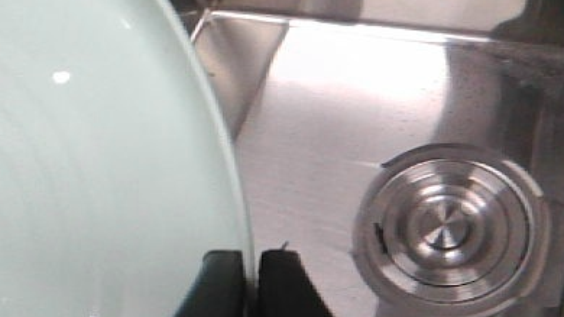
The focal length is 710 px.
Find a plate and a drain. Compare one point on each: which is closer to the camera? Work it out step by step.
Plate: at (15, 181), depth ~ 17.2 cm
Drain: at (451, 233), depth ~ 51.2 cm
Depths: 17.2 < 51.2
Answer: plate
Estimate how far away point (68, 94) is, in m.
0.171
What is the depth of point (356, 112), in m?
0.596
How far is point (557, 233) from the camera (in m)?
0.486
